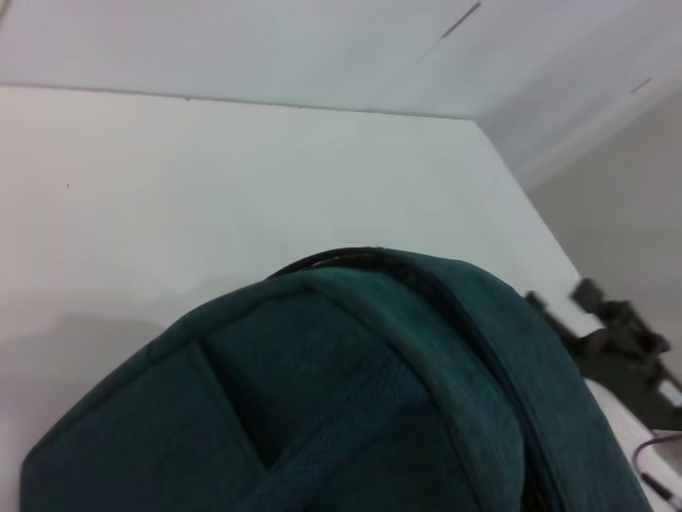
> does the spot at pixel 444,192 exceed 1200 mm in distance from the camera
No
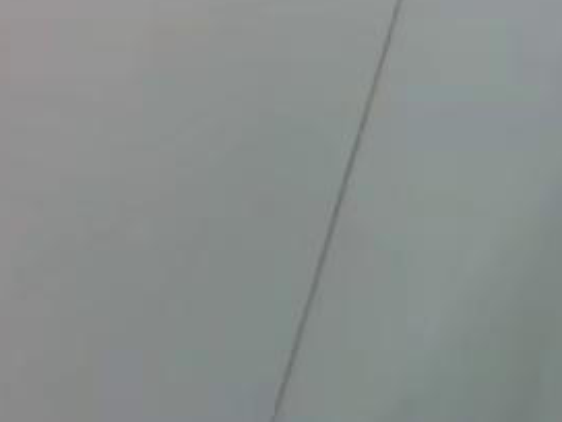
> does the spot at pixel 313,315 exceed 400 mm in distance from the camera
Yes
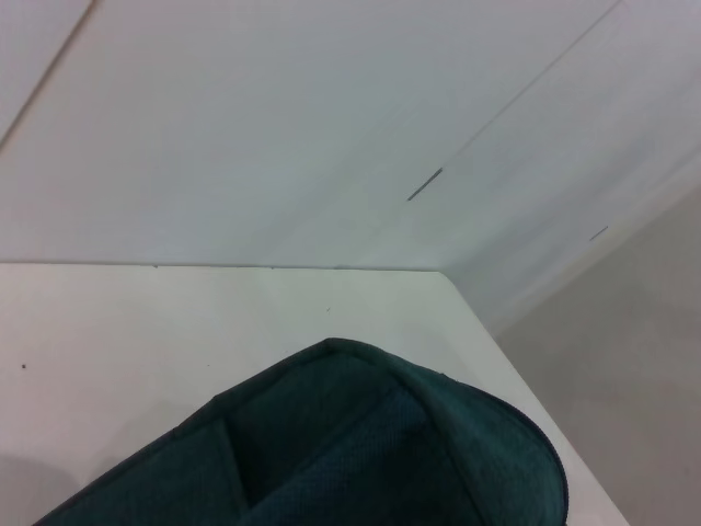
> does the spot at pixel 618,436 exceed 3000 mm in distance from the camera
No
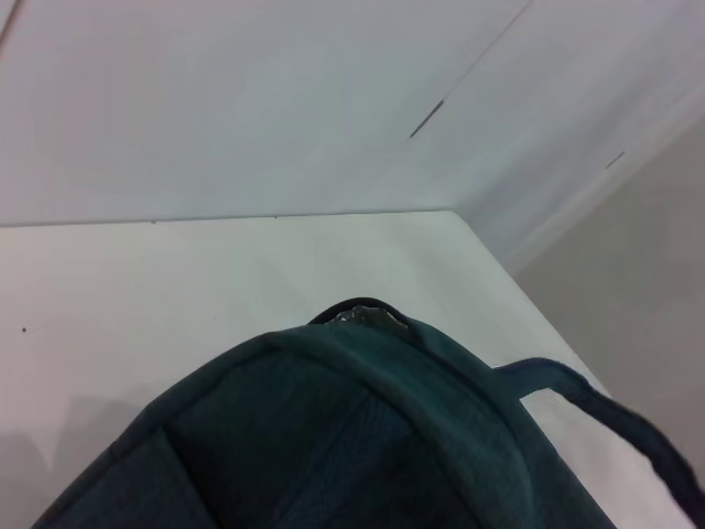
> does the spot at pixel 348,33 exceed 200 mm in distance from the camera
Yes
